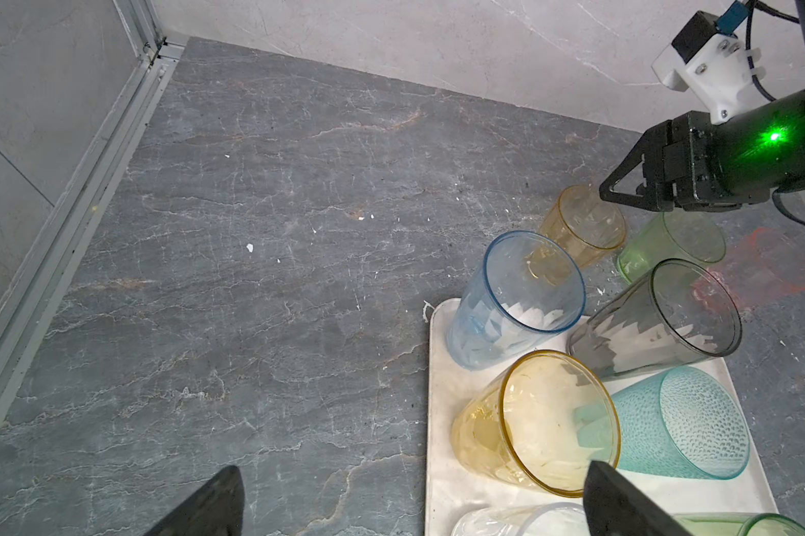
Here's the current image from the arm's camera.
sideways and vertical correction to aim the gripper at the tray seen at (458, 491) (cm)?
right: 4.2, down: 20.7
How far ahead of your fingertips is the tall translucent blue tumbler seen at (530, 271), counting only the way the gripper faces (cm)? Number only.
21.3
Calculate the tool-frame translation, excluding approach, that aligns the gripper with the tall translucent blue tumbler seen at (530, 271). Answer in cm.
right: 10.4, down: 3.3
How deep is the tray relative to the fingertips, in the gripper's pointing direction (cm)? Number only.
14.3
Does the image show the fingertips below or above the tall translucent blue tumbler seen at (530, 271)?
below
